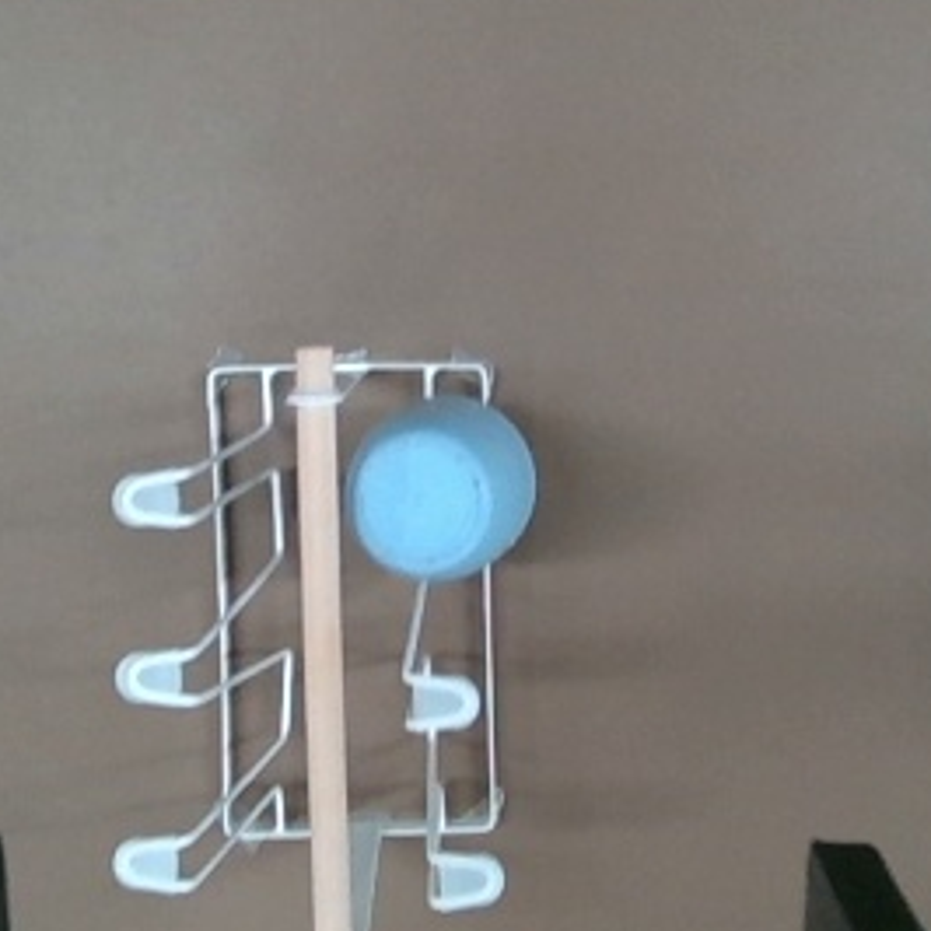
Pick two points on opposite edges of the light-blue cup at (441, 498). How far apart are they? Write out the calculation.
True size ≈ 7.1 cm
Endpoints: (441, 397), (441, 579)
Size in pixels = 579 − 397 = 182 px
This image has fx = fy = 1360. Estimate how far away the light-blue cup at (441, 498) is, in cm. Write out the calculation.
Distance = focal length × true size / size in pixels = 1360 × 7.1 / 182 = 53.1 cm
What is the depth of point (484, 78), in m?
0.648
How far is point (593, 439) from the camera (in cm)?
66.3
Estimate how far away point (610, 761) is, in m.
0.676
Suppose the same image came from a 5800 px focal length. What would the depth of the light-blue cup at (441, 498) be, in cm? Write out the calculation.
Distance = focal length × true size / size in pixels = 5800 × 7.1 / 182 = 226.3 cm
